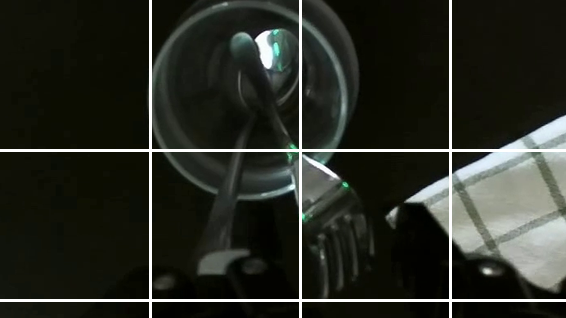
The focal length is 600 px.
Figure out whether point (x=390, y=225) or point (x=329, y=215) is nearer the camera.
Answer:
Point (x=329, y=215)
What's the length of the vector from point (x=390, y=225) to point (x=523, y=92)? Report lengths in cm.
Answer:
~9.4cm
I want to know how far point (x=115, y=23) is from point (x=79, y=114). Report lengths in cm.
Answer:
~5.4cm
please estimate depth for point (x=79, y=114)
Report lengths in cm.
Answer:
~32.3cm
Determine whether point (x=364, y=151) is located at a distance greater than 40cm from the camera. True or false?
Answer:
False
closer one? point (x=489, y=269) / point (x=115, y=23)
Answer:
Point (x=489, y=269)
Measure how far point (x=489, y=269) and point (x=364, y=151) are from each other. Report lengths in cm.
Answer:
~19.4cm
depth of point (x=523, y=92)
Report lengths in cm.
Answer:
~31.4cm
